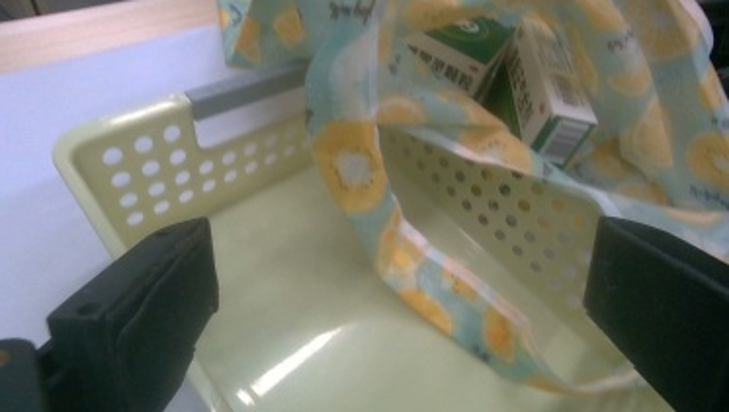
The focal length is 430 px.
What is the distance between the camera and the point at (413, 311) in mm? Reply in plain English.
Answer: Around 259 millimeters.
What depth does the camera see the point at (174, 110) at in mm? Reply in plain English.
Answer: It's 213 millimeters away.
Find the depth of the point at (452, 176). (Unit: mm) Reply in plain English.
Answer: Roughly 293 millimeters.
